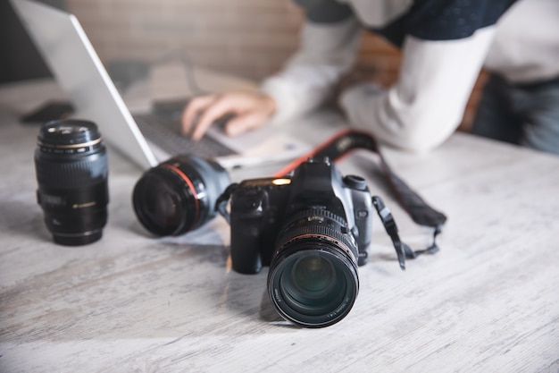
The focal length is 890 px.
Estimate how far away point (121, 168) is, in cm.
122.1
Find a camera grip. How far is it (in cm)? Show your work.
Location: (246, 231)
Endpoints: (246, 190), (246, 273)
Apparent span = 273 - 190 = 83 px
True span: about 8.7 cm
Depth = focal length * true span / apparent span = 890 * 8.7 / 83 = 93.3 cm
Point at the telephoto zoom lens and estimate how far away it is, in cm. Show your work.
Location: (72, 181)
Endpoints: (67, 120), (78, 244)
Apparent span = sqrt((78 - 67)^2 + (244 - 120)^2) = 124 px
True span: about 13.6 cm
Depth = focal length * true span / apparent span = 890 * 13.6 / 124 = 97.6 cm
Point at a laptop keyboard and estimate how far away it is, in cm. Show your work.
Location: (177, 140)
Endpoints: (134, 119), (235, 153)
Apparent span = sqrt((235 - 134)^2 + (153 - 119)^2) = 107 px
True span: about 15.6 cm
Depth = focal length * true span / apparent span = 890 * 15.6 / 107 = 129.8 cm
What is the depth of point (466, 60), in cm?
126.4
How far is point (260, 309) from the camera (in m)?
0.903
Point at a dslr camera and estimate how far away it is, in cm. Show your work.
Location: (304, 239)
Endpoints: (290, 176), (322, 325)
Apparent span = sqrt((322 - 290)^2 + (325 - 176)^2) = 152 px
True span: about 15.3 cm
Depth = focal length * true span / apparent span = 890 * 15.3 / 152 = 89.6 cm
